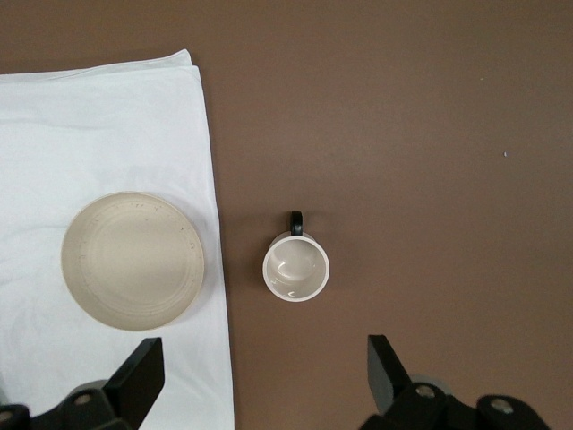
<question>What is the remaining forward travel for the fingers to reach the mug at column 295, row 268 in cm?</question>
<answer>40.9</answer>
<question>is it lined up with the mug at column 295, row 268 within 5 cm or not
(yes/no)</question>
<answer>no</answer>
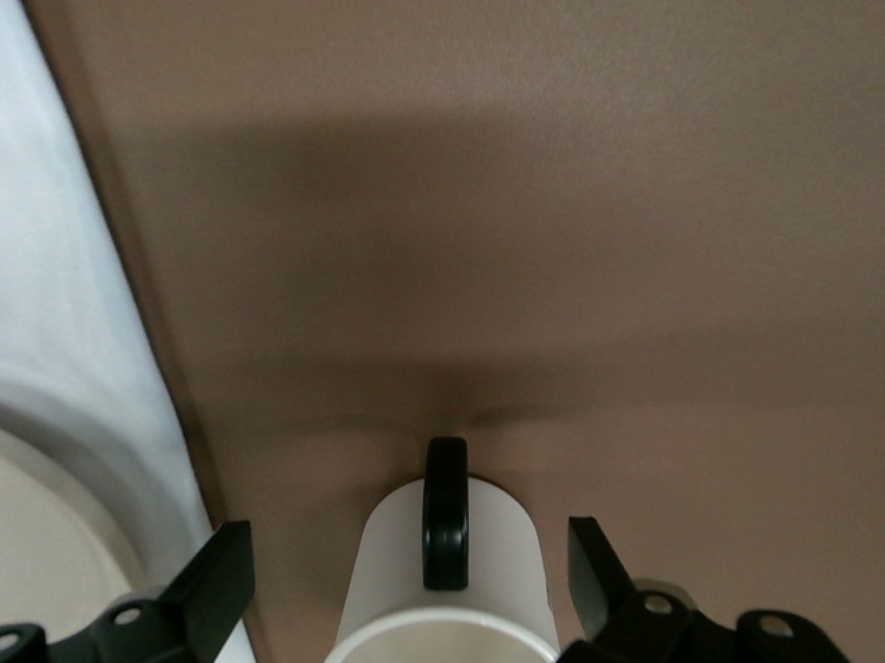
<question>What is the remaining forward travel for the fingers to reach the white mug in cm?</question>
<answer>2.4</answer>
